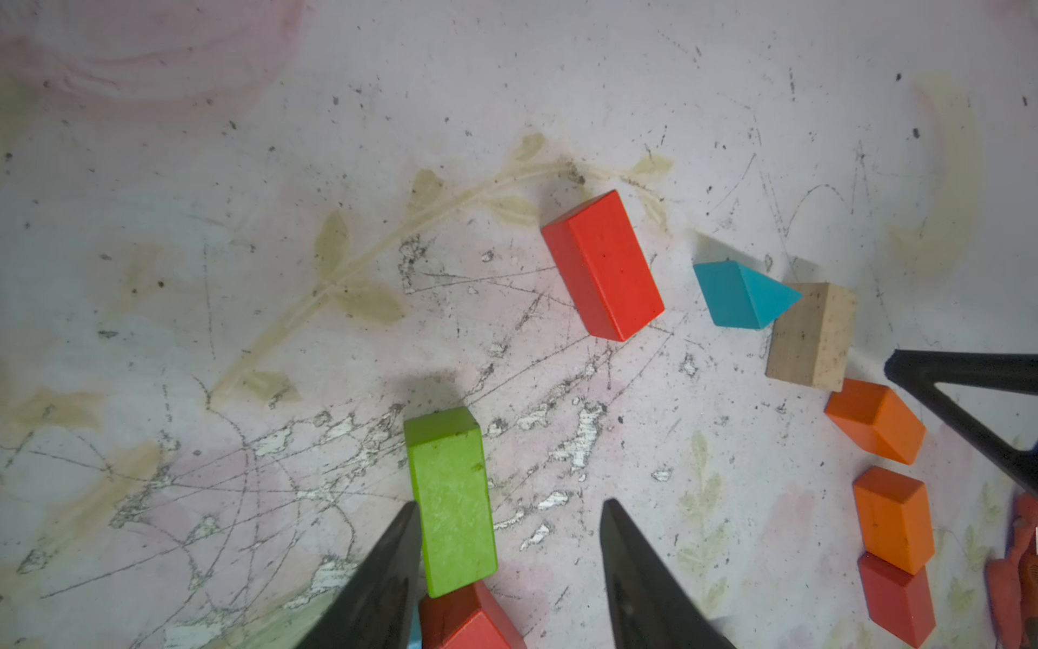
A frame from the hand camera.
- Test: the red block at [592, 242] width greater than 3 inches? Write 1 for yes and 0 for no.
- 0
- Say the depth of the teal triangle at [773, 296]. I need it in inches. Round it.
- 8 inches.
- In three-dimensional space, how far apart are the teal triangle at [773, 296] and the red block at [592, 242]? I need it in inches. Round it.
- 5 inches.
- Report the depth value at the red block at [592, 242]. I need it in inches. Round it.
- 6 inches.
